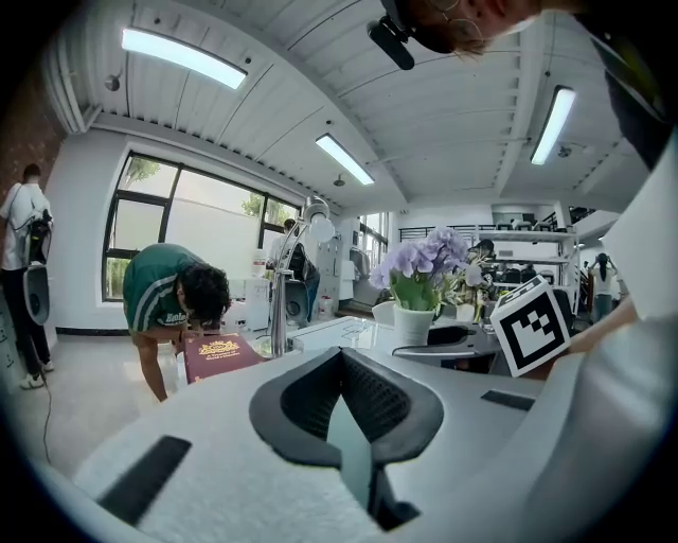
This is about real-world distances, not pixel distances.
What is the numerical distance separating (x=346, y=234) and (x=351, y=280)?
1.281 metres

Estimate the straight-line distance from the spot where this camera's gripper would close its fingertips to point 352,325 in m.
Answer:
0.700

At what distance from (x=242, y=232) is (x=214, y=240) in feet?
1.711

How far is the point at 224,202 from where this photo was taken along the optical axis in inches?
91.59

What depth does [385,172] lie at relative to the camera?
87.93 inches

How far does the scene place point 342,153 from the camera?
67.35 inches

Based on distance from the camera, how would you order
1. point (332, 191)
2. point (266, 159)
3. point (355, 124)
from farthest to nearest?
point (332, 191) → point (266, 159) → point (355, 124)

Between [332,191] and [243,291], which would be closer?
[243,291]

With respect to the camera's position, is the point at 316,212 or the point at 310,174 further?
the point at 310,174

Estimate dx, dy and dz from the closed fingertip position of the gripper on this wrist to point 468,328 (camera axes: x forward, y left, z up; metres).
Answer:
(0.065, -0.168, -0.028)

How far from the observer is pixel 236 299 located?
2665 mm

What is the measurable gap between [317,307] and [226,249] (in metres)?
2.077

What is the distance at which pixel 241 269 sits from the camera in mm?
2708

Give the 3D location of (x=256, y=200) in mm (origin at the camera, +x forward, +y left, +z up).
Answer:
(2812, 1621, 1338)

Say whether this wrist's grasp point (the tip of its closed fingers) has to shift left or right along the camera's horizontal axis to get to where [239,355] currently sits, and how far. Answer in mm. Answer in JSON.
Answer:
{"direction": "left", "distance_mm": 234}

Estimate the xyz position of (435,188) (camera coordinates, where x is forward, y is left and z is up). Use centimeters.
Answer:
(273.0, -194.5, 162.1)

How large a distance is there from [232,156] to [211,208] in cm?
92.6

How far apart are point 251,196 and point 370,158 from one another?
227.1 cm

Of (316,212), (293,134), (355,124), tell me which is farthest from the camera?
(293,134)

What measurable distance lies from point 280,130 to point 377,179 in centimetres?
189.5

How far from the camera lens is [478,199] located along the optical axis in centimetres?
241.8

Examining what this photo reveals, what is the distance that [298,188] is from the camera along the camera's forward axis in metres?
3.139

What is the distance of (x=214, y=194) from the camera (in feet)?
7.135

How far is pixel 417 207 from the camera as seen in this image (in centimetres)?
315.8

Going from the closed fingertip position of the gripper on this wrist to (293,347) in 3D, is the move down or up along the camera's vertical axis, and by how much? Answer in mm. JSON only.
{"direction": "down", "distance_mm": 181}

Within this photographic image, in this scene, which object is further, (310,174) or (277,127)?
(310,174)

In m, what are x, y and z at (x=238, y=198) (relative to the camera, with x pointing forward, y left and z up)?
(2.537, 1.853, 1.294)
